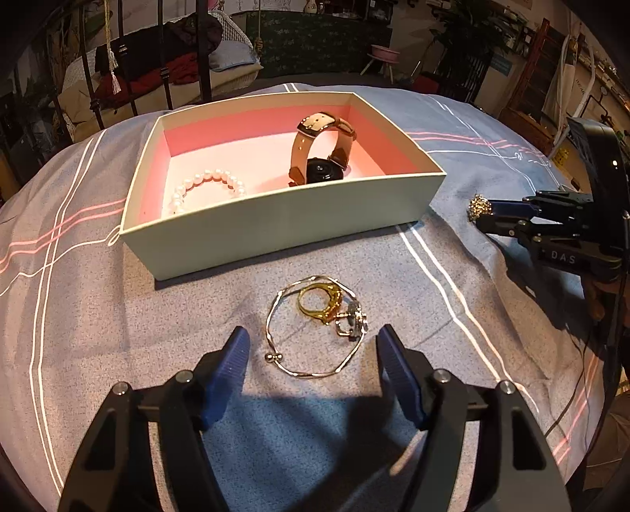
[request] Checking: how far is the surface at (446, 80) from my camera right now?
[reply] 1.35 meters
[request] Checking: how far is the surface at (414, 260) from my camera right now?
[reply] 0.16 meters
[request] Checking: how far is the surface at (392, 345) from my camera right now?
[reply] 0.09 meters
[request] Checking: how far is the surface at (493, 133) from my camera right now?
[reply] 0.35 meters
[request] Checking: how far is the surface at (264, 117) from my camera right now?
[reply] 0.20 meters
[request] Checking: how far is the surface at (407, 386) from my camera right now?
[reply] 0.07 meters
